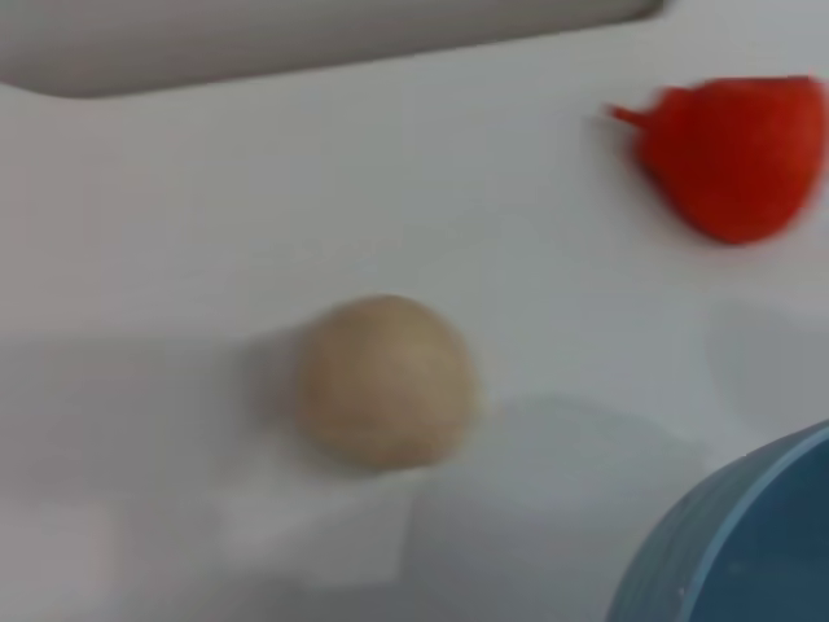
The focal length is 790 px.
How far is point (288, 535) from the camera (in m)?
0.257
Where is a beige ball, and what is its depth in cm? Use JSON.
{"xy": [386, 394], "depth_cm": 24.5}
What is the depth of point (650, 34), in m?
0.436
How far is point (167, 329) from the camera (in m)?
0.279
